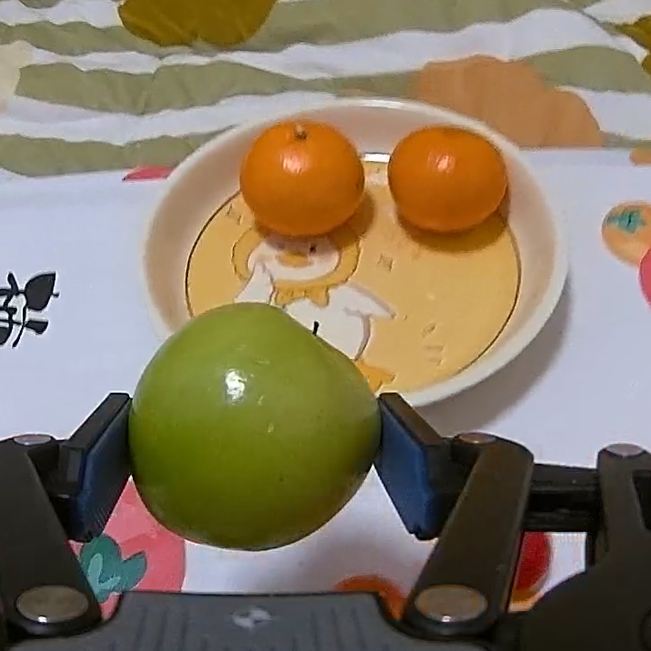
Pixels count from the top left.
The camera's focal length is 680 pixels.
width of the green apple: 45 mm
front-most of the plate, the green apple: The green apple
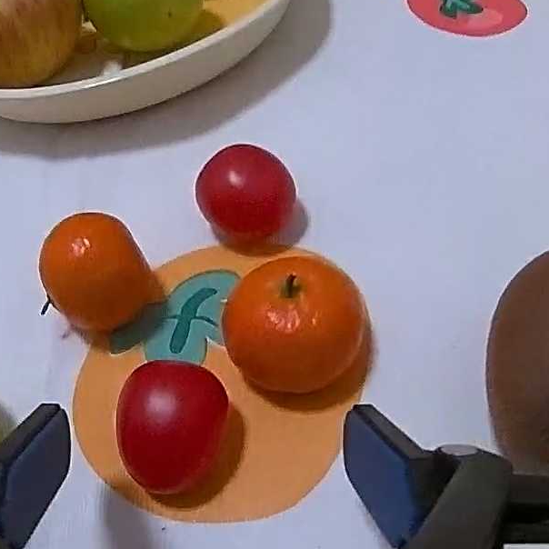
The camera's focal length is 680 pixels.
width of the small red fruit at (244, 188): 32 mm
